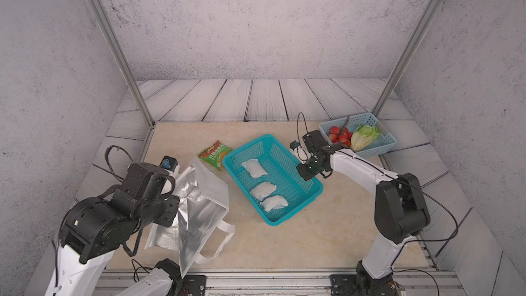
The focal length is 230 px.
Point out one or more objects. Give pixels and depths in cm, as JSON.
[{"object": "green lettuce head", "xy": [364, 135], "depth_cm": 108.6}]
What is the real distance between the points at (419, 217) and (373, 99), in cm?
81.5
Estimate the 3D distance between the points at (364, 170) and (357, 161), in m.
0.040
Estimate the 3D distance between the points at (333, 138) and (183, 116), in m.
0.776
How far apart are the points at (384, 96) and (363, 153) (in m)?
0.318
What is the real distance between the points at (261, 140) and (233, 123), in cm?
27.2
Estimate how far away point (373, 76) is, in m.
1.069
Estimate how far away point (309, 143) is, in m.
0.780
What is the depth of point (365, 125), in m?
1.151
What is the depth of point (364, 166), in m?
0.579
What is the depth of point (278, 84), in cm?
109.9
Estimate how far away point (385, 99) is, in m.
1.130
